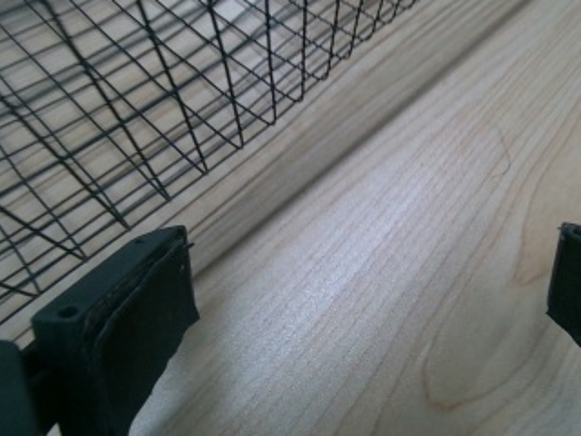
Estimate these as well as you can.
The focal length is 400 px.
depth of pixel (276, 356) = 4.1 inches.
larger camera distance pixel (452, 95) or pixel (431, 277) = Pixel (452, 95).
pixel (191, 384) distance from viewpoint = 4.0 inches.
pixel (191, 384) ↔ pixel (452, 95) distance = 5.1 inches.
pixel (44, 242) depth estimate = 4.8 inches.
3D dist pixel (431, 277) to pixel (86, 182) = 4.4 inches.
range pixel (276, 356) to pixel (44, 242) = 3.0 inches.
